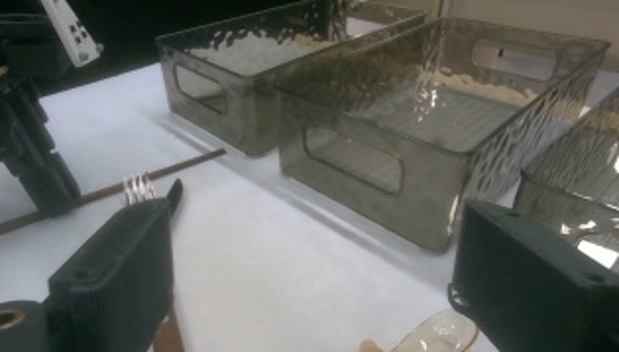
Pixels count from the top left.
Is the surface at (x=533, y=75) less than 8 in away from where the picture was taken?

No.

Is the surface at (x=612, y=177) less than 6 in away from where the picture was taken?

No.

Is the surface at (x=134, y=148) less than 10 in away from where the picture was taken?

No.

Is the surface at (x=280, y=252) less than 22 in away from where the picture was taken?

Yes.

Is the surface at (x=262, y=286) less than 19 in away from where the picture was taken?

Yes.

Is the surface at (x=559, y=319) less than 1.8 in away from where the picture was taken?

No.

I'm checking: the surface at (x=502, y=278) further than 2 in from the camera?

Yes.

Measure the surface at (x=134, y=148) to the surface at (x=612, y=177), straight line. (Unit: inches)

Roughly 16.0 in.

